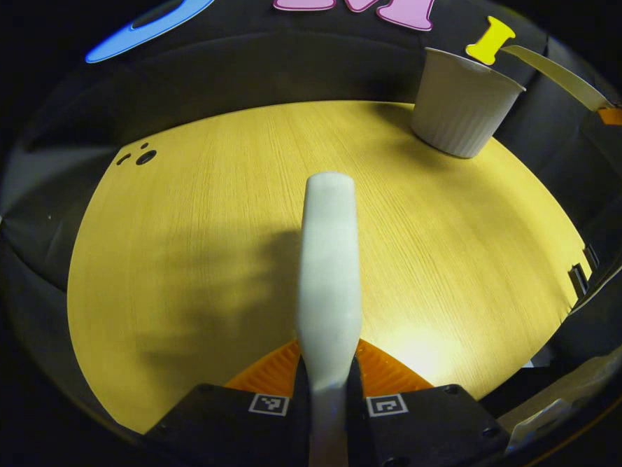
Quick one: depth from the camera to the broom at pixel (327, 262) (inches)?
4.3 inches.
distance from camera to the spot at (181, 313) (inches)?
6.8 inches.
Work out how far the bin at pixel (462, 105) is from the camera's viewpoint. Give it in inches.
9.4 inches.
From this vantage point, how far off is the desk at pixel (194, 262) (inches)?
8.0 inches.
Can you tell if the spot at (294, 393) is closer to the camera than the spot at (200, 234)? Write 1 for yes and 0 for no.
1
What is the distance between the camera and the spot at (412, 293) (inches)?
7.4 inches.
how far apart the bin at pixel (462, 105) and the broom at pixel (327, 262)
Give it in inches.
14.3 inches.
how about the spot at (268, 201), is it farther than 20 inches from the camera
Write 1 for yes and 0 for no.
0
